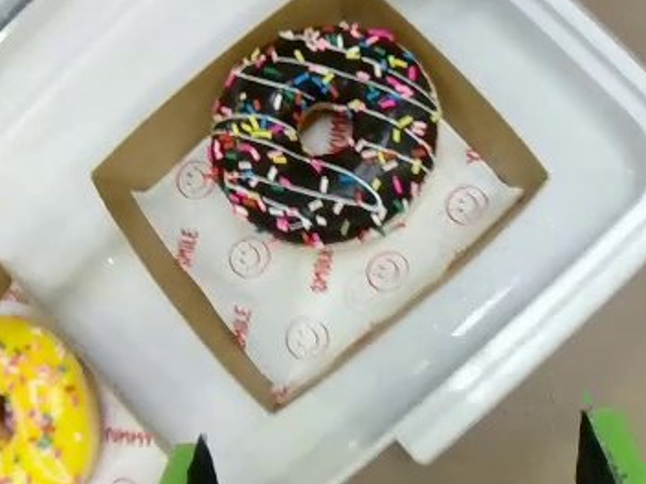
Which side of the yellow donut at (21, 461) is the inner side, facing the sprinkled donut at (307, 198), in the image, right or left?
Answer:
Right
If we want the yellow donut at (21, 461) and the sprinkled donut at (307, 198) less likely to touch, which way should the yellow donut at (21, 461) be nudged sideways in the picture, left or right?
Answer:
Left
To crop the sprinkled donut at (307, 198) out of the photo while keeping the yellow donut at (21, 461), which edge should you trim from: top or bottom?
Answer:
Top
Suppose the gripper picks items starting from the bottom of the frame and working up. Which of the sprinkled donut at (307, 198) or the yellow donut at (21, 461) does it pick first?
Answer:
The yellow donut
